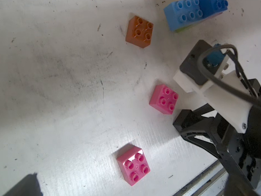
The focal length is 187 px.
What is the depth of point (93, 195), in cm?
22.9
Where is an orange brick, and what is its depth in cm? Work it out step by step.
Location: (139, 31)
Edges: (127, 29), (152, 34)
Span in pixels = √((152 - 127)² + (34 - 29)²) = 25 px
Physical span ≈ 3.5 cm
Distance from the camera = focal length · physical span / span in pixels = 187 · 3.5 / 25 = 26.2 cm
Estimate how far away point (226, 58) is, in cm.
20.5
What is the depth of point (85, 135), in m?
0.232
